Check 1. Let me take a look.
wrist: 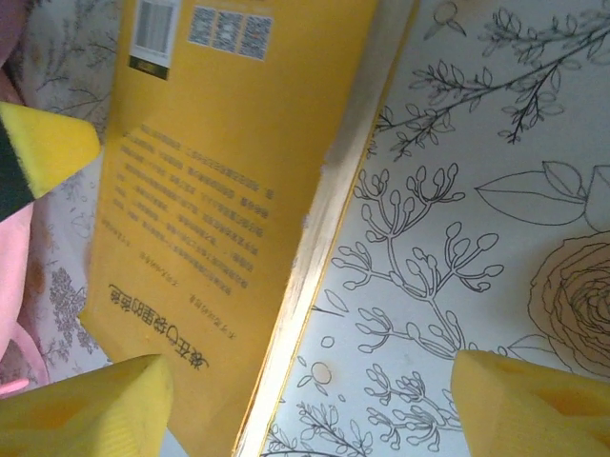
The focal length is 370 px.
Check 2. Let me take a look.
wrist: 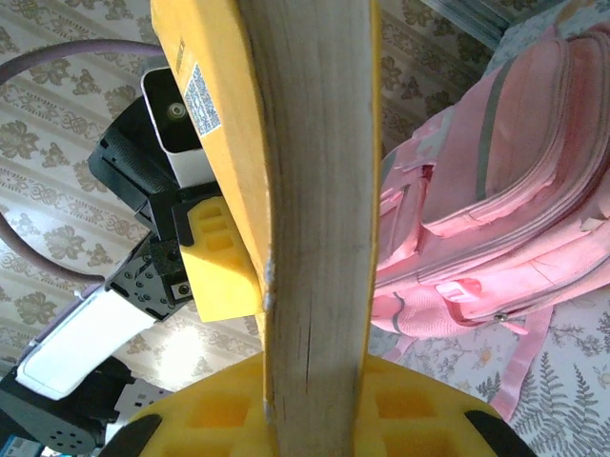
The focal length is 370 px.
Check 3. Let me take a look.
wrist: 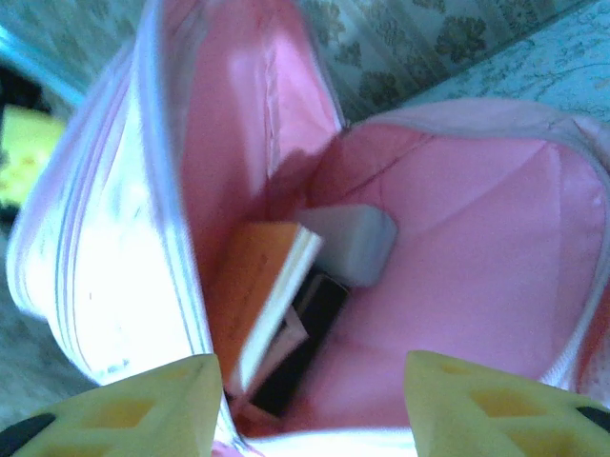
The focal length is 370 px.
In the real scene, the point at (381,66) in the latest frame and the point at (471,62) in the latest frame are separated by 12.9 cm, point to point.
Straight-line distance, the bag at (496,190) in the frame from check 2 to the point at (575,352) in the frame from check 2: 16.2 cm.
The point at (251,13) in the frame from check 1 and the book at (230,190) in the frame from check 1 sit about 6.2 cm from each other.
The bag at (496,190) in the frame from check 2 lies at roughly 31.2 cm from the camera.
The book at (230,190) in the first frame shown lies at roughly 13.9 cm from the camera.
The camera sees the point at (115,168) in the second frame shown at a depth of 25.6 cm.
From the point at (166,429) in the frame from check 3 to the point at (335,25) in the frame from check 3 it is 58.0 cm.
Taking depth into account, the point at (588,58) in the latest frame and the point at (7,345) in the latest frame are 89.8 cm apart.
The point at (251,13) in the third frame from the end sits 12.7 cm from the camera.
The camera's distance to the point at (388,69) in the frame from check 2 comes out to 73.3 cm.
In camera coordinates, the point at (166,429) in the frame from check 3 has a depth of 6.1 cm.
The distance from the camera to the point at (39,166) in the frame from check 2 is 66.0 cm.
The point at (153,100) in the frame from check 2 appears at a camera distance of 16.8 cm.
